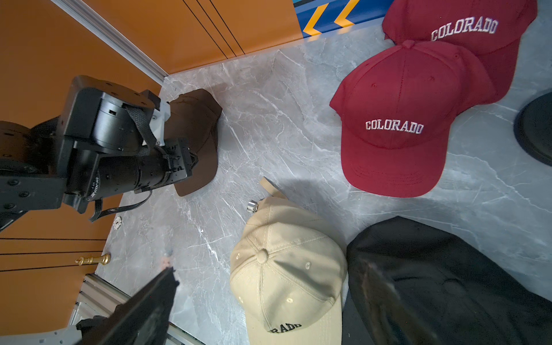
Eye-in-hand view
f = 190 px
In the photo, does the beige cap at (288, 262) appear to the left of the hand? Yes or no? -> no
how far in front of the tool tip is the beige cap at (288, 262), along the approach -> 11.3 centimeters
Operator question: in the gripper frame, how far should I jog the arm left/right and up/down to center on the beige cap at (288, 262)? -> right: 2.3 centimeters / down: 12.8 centimeters
